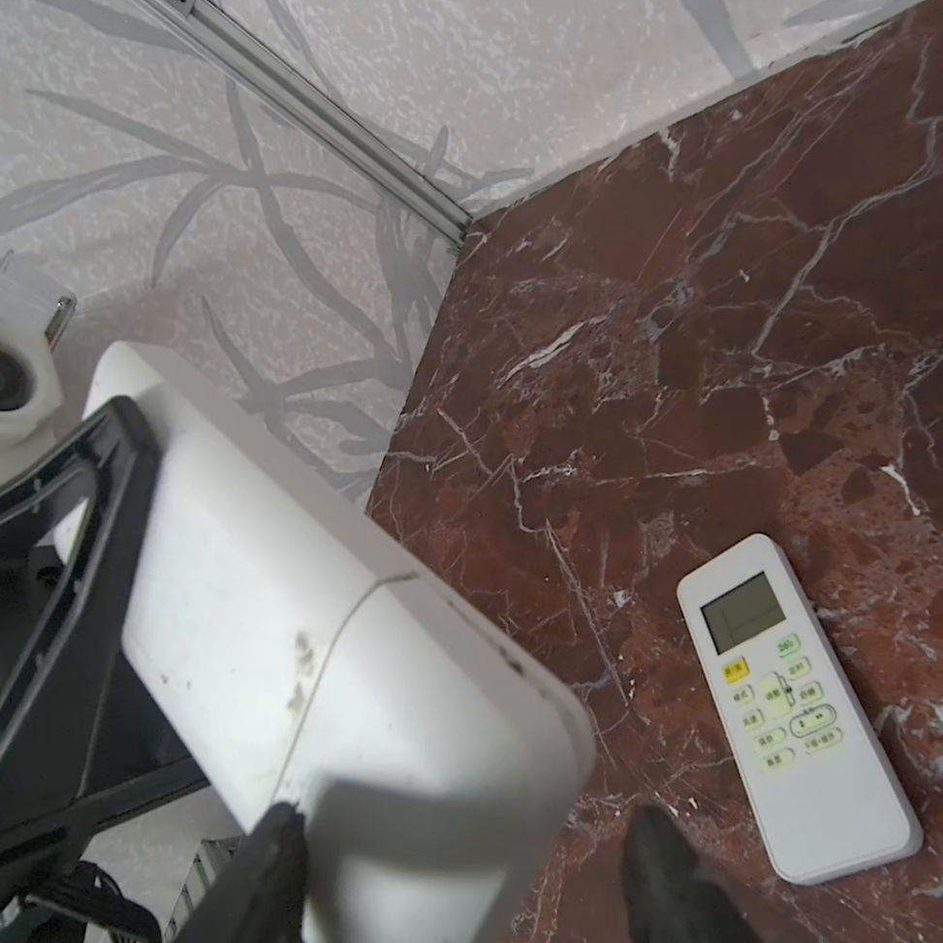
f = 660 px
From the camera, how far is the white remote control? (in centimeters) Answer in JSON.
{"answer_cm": 25.0}

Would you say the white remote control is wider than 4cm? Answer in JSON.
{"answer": true}

